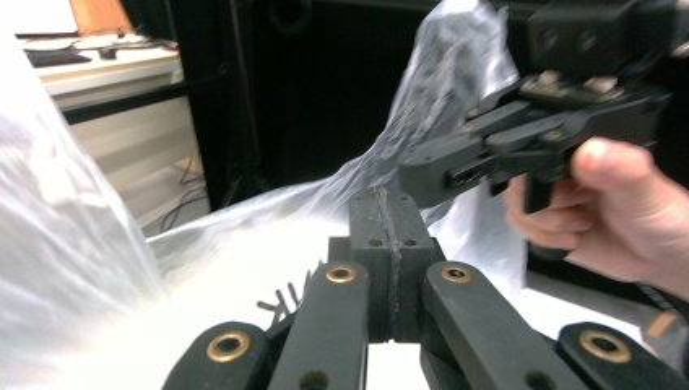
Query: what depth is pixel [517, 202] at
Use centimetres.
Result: About 21.5 centimetres.
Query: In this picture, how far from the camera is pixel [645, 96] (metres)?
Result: About 0.158 metres.
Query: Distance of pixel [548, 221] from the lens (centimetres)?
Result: About 20.7 centimetres.
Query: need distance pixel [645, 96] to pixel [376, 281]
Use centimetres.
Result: About 16.3 centimetres.
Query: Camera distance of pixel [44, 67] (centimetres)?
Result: About 116.8 centimetres.
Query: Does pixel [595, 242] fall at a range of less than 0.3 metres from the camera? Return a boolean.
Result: True
